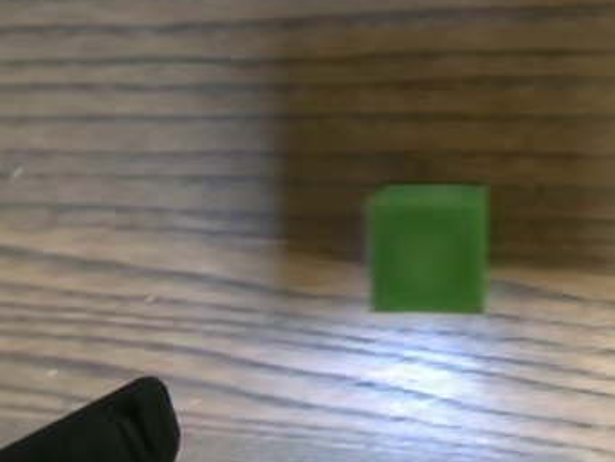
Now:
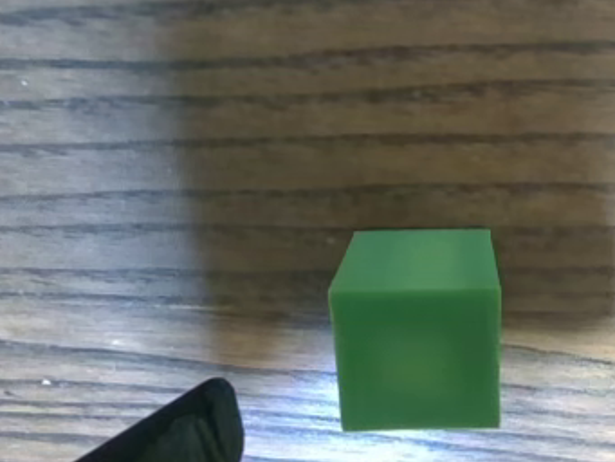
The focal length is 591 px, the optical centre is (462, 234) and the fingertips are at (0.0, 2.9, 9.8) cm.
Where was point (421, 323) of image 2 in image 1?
[431, 227]
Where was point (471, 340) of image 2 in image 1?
[463, 241]
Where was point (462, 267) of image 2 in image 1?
[462, 196]
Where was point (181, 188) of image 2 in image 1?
[265, 150]
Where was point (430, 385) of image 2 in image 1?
[433, 276]
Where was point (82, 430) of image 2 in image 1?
[170, 340]
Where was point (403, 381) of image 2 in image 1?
[413, 272]
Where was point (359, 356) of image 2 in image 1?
[388, 251]
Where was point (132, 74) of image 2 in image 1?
[238, 68]
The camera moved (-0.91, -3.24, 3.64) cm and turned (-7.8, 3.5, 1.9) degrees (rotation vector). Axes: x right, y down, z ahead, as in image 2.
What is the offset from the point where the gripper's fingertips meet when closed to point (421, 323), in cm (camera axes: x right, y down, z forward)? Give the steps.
In image 1: (431, 227)
Lens distortion: small
With the camera's turn undone = (431, 227) rotated by (7.8, -3.5, -1.9) degrees = (392, 147)
Parallax in y = 147 − 323 = -176 px
Pixels from centre = 147 − 234 = -87 px
Depth = (focal length × move down − pixels from centre × move ahead) ÷ parallax = (591 × (-3.24) − (-87) × 3.64) ÷ (-176) = (-1914.84 − (-316.68)) ÷ (-176) = -1598.16 ÷ (-176) = 9.1 cm
Right of the camera = (x − centre x) × depth ÷ focal length = (421 − 462) × 9.1 ÷ 591 = -0.6 cm
Down from the camera = (y − centre y) × depth ÷ focal length = (323 − 234) × 9.1 ÷ 591 = 1.4 cm
Offset = (right, down, depth) − fingertips = (-0.6, 1.4, 9.1) − (0.0, 2.9, 9.8) = (-0.6, -1.5, -0.7) cm
Would closing now pinch that exact spot? maybe
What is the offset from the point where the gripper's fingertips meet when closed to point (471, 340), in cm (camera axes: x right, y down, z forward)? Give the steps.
In image 1: (463, 241)
Lens distortion: small
With the camera's turn undone = (463, 241) rotated by (7.8, -3.5, -1.9) degrees = (426, 161)
Parallax in y = 161 − 340 = -179 px
Pixels from centre = 161 − 234 = -73 px
Depth = (focal length × move down − pixels from centre × move ahead) ÷ parallax = (591 × (-3.24) − (-73) × 3.64) ÷ (-179) = (-1914.84 − (-265.72)) ÷ (-179) = -1649.12 ÷ (-179) = 9.2 cm
Right of the camera = (x − centre x) × depth ÷ focal length = (471 − 462) × 9.2 ÷ 591 = 0.1 cm
Down from the camera = (y − centre y) × depth ÷ focal length = (340 − 234) × 9.2 ÷ 591 = 1.7 cm
Offset = (right, down, depth) − fingertips = (0.1, 1.7, 9.2) − (0.0, 2.9, 9.8) = (0.1, -1.2, -0.6) cm
Would closing now pinch that exact spot? maybe
